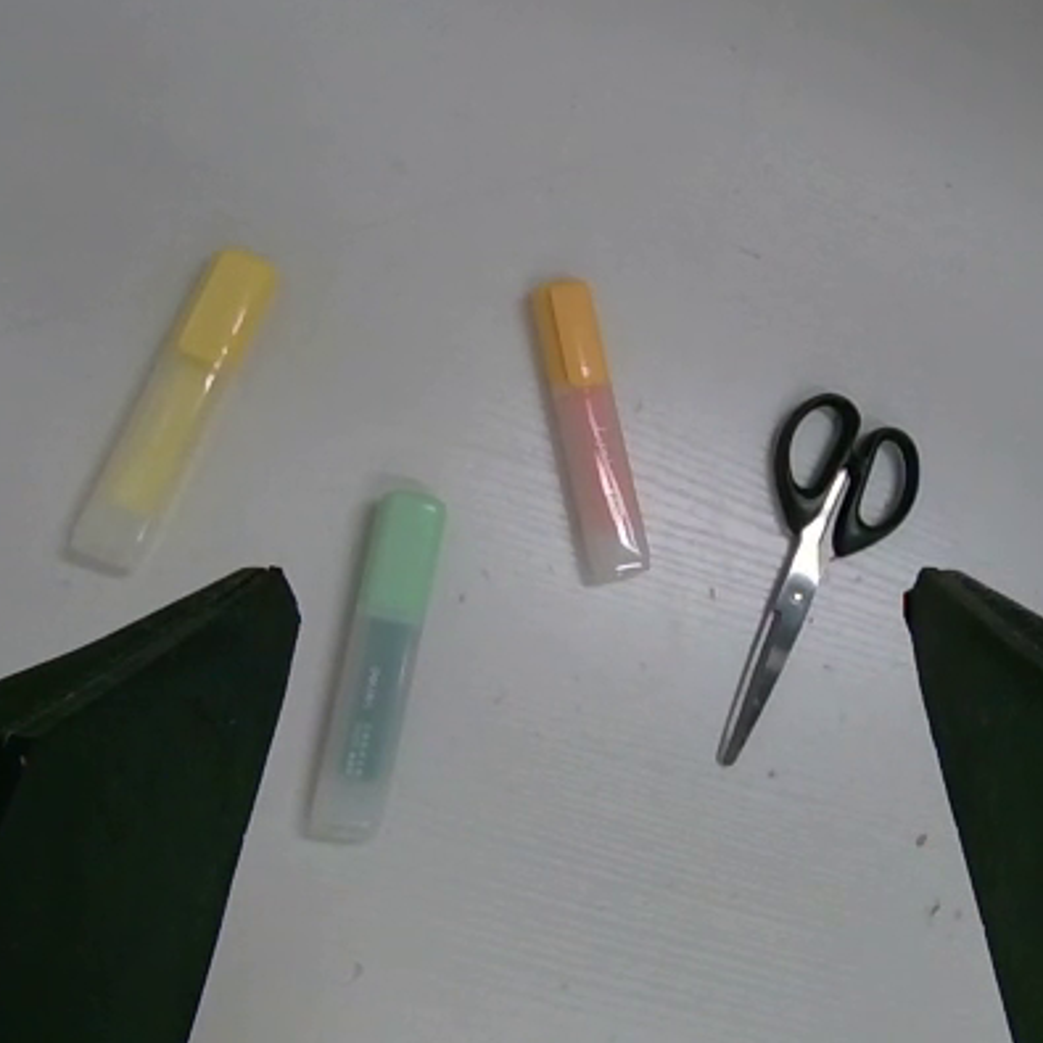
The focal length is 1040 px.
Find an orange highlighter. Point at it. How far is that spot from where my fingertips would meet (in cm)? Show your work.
Where the fingertips would meet: pixel (600, 590), depth ≈ 14.9 cm
Orange highlighter: pixel (566, 318), depth ≈ 39.8 cm
Ahead = object depth - fingertip depth = 39.8 - 14.9 = 24.9 cm
Right of the fingertips ≈ -2.3 cm
Down from the fingertips ≈ -7.7 cm
Straight-line distance = √(ahead² + right² + down²) = √(24.9² + (-2.3)² + (-7.7)²) = 26.2 cm
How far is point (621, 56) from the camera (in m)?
0.44
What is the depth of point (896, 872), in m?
0.41
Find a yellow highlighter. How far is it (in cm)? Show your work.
Location: (215, 331)
Edge pixels: (95, 565), (253, 254)
Apparent size = √((253 - 95)² + (565 - 254)²) = 349 px
Real size ≈ 11.9 cm
Depth = focal length × real size / apparent size = 1040 × 11.9 / 349 = 35.5 cm
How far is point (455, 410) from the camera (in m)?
0.39
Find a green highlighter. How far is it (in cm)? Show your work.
Location: (360, 740)
Edge pixels: (340, 840), (415, 492)
Apparent size = √((415 - 340)² + (840 - 492)²) = 356 px
Real size ≈ 11.9 cm
Depth = focal length × real size / apparent size = 1040 × 11.9 / 356 = 34.8 cm
